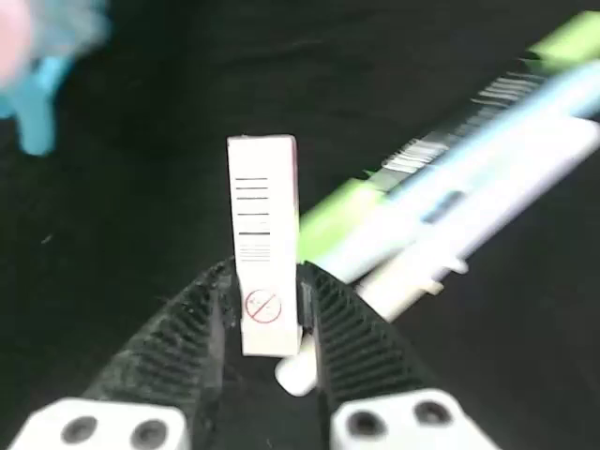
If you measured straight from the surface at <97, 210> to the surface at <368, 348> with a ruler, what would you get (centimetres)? Around 10.4 cm.
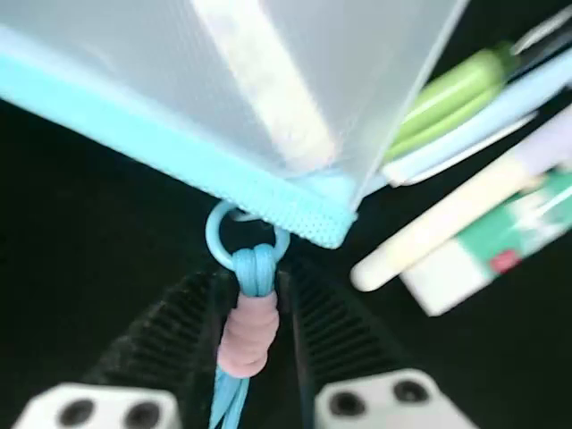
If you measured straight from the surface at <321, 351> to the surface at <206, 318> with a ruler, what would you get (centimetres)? Around 3.0 cm.
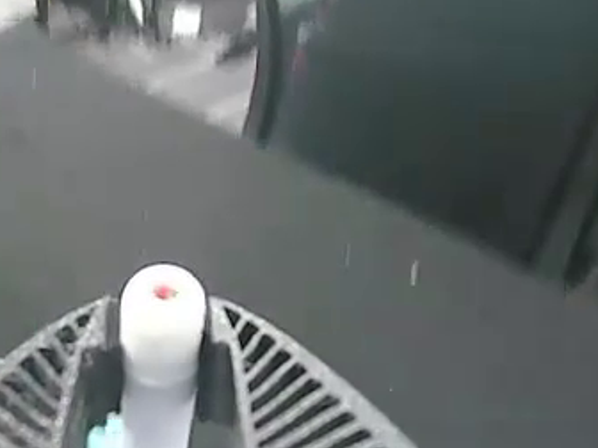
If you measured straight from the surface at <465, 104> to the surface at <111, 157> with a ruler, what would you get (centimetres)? Around 33.6 cm.
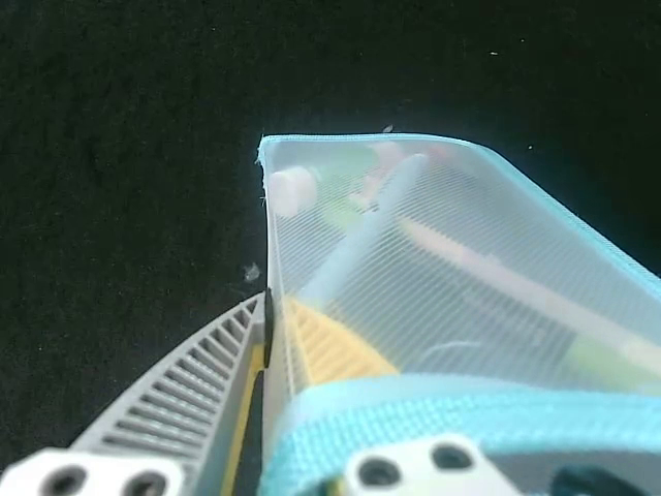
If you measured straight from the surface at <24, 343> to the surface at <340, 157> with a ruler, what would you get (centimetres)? Around 19.1 cm.
